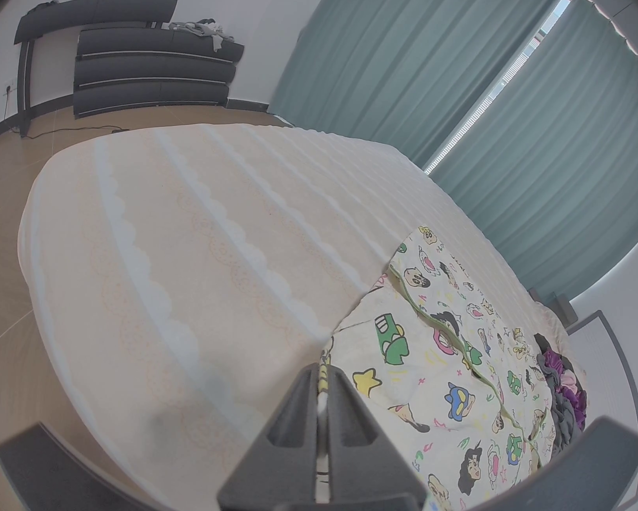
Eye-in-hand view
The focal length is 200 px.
nearer the camera, point (460,137) or point (365,149): Point (365,149).
nearer the camera, point (376,276) or point (198,216): Point (198,216).
nearer the camera, point (153,310) or point (460,361): Point (153,310).
point (356,358) depth: 12.7 cm.
